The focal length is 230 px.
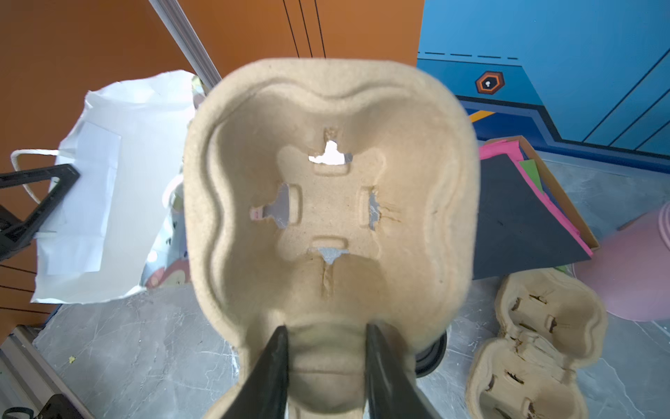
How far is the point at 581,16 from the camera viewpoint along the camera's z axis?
0.323 metres

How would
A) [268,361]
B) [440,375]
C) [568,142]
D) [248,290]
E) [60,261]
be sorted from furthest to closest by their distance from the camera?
1. [568,142]
2. [440,375]
3. [60,261]
4. [248,290]
5. [268,361]

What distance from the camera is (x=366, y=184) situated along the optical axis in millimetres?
126

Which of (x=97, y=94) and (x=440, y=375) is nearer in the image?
(x=97, y=94)

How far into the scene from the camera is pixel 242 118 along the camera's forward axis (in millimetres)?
86

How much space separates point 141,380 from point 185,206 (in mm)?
512

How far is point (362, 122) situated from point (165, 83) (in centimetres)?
27.3

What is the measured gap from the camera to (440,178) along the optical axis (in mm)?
83

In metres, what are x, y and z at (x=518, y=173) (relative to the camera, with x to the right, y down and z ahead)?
(0.329, -0.046, 0.405)

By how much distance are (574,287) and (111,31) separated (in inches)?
37.29

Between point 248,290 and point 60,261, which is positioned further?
point 60,261

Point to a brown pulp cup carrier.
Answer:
[326,182]

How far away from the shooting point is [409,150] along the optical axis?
95 millimetres

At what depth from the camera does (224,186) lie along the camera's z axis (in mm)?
87

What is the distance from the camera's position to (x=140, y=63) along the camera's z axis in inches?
22.98

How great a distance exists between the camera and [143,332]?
450mm

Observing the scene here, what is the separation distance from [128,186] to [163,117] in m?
0.082

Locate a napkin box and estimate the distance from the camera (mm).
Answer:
[522,217], 362 mm

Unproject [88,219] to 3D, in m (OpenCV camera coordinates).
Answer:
(-0.253, 0.017, 0.249)
